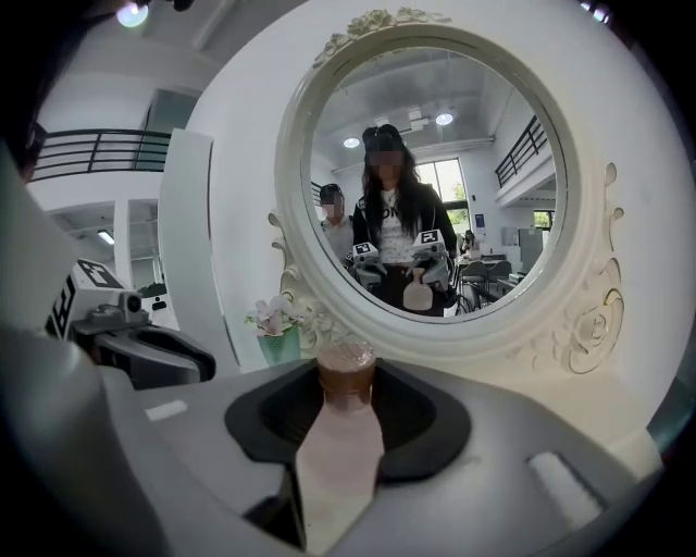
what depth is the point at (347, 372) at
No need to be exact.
Roughly 9 cm
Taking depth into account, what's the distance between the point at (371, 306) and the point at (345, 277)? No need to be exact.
Roughly 7 cm
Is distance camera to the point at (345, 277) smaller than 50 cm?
Yes
